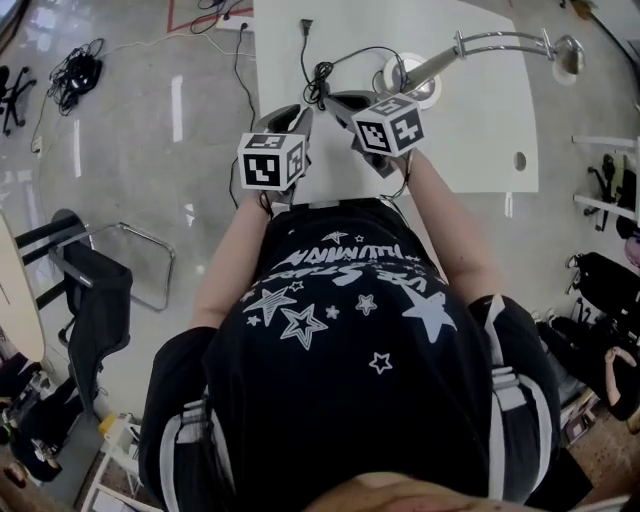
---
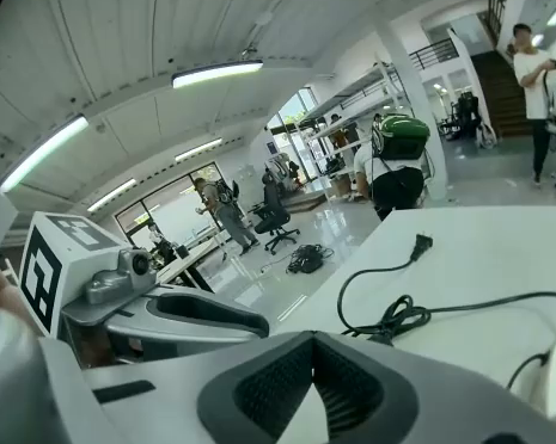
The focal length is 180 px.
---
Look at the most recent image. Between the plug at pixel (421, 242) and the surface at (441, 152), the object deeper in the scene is the surface at (441, 152).
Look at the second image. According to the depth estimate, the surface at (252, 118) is 432 cm from the camera.
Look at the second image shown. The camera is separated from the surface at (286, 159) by 525 cm.
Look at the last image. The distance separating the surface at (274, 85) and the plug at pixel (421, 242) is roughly 433 cm.
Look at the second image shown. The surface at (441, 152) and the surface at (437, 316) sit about 300 cm from each other.
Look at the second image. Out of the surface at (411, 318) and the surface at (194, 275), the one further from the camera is the surface at (194, 275).
